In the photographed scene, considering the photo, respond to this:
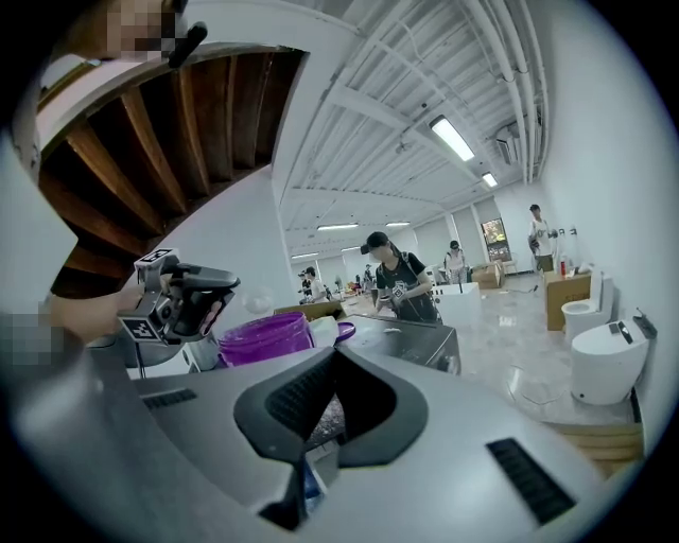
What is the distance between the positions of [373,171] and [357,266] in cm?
275.3

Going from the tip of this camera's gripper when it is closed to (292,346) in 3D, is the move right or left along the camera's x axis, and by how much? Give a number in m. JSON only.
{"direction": "left", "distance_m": 0.067}

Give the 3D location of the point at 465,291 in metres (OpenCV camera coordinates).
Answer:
(2.119, 0.364, 2.310)

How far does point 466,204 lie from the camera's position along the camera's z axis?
4.001 meters

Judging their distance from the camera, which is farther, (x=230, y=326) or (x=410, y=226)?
(x=410, y=226)

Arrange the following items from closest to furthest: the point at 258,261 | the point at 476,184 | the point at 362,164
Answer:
the point at 258,261
the point at 362,164
the point at 476,184

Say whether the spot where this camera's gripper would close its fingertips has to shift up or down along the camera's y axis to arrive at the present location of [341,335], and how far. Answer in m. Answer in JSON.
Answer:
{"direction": "down", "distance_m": 0.186}

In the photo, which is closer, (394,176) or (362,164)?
(362,164)

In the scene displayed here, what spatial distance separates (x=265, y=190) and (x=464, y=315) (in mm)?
3463

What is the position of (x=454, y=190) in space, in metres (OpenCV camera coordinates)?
(3.111, -2.173, 3.563)

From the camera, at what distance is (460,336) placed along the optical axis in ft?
6.635

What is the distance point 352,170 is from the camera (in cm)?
232.6

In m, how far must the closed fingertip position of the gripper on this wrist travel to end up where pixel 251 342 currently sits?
0.157

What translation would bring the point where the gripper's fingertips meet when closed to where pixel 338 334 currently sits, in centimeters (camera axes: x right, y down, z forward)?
(0.1, 18.7, 45.9)

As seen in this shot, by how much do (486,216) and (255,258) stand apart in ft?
19.243

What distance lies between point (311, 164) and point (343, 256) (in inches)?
124.04

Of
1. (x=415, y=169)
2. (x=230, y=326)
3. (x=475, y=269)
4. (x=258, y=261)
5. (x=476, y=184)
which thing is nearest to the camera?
(x=230, y=326)

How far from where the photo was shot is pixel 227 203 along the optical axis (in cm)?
136.6

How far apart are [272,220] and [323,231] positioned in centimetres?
270.7

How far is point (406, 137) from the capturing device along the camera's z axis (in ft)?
4.777

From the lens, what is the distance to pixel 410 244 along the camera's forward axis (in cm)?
453.7

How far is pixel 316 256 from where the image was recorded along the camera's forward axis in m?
4.561

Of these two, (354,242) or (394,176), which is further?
(354,242)

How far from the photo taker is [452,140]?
131.9cm

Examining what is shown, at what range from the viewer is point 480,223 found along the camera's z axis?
3869mm

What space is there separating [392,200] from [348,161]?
6.159 ft

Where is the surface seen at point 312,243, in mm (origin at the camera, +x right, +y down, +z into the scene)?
(-764, -714, 4244)
